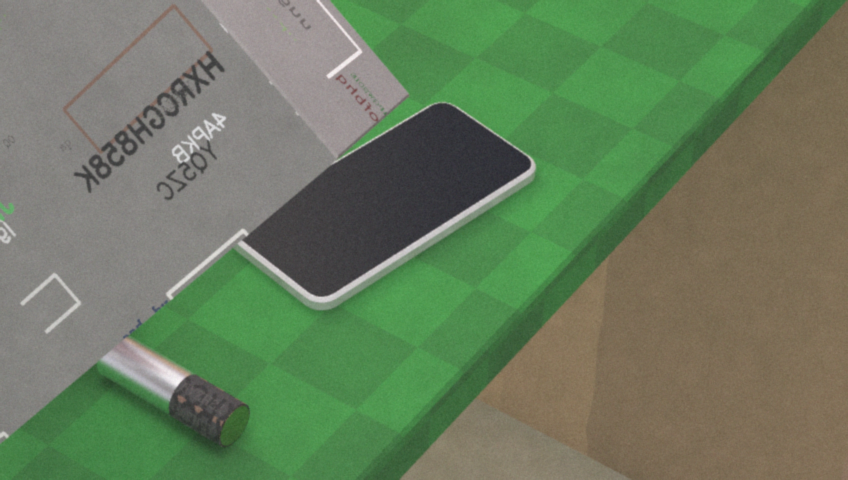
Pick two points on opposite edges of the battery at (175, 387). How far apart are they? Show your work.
True size ~ 2.1 cm
Endpoints: (162, 410), (186, 369)
Apparent size = sqrt((186 - 162)**2 + (410 - 369)**2) = 48 px
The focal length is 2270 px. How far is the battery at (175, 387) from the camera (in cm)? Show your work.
Depth = focal length * true size / apparent size = 2270 * 2.1 / 48 = 99.3 cm
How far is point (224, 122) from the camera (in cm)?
67.0
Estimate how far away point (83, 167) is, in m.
0.693
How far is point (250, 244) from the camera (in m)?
1.058
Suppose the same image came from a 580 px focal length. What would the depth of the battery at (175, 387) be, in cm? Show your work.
Depth = focal length * true size / apparent size = 580 * 2.1 / 48 = 25.4 cm
